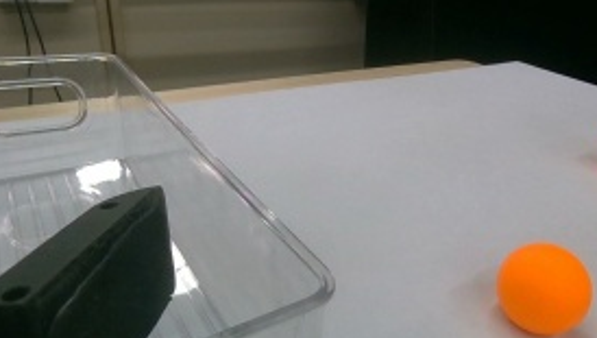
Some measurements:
What is the depth value of the spot at column 375, row 140? Roughly is fine. Tell me briefly.

The spot at column 375, row 140 has a depth from the camera of 39 cm.

Is the distance from the camera to the spot at column 452, row 236 greater than the distance to the spot at column 465, row 151? True or false?

False

What's the range from the camera to the spot at column 543, row 11? Roughly is fine. Tell me briefly.

The distance between the lens and the spot at column 543, row 11 is 100 cm.

